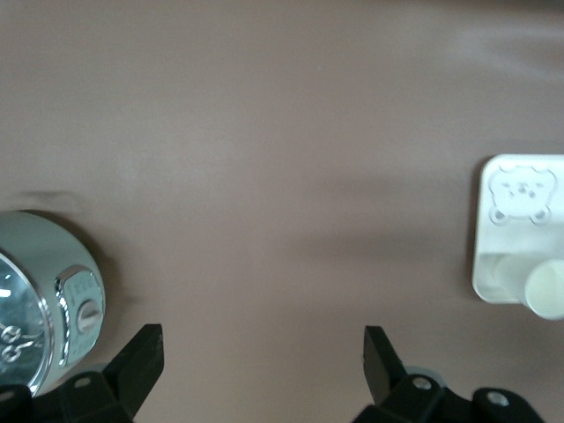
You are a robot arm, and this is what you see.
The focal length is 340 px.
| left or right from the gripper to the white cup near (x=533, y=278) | Right |
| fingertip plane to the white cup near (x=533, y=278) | 270 millimeters |
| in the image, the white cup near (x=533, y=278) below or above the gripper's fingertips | Above |
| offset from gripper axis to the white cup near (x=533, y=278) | 331 millimeters right / 42 millimeters down |
